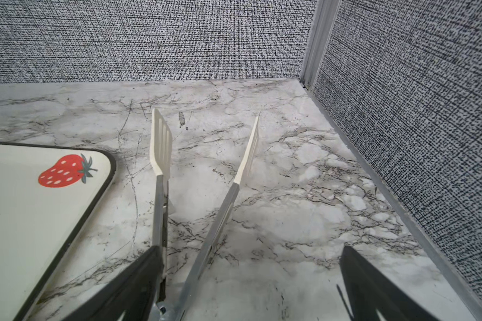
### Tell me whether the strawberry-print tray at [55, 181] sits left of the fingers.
Yes.

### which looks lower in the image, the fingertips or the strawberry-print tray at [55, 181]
The fingertips.

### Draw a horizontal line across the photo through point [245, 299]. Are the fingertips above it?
Yes.

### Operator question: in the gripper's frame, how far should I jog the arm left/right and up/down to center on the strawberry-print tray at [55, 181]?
Left 263 mm; down 46 mm.

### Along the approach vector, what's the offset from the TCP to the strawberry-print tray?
132 mm.

